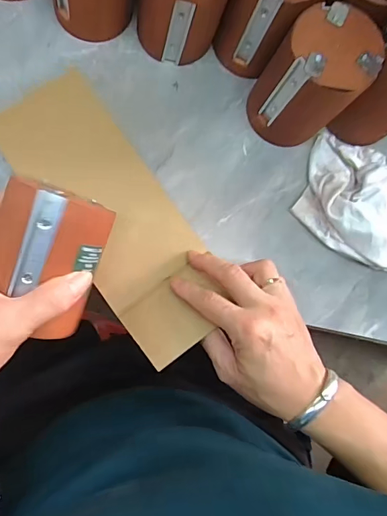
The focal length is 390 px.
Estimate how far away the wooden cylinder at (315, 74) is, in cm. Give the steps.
Edge pixels: (361, 10), (273, 145)
Physical span ≈ 14.6 cm
Span in pixels = √((361 - 273)² + (145 - 10)²) = 161 px
Distance from the camera = focal length · physical span / span in pixels = 390 · 14.6 / 161 = 35.4 cm
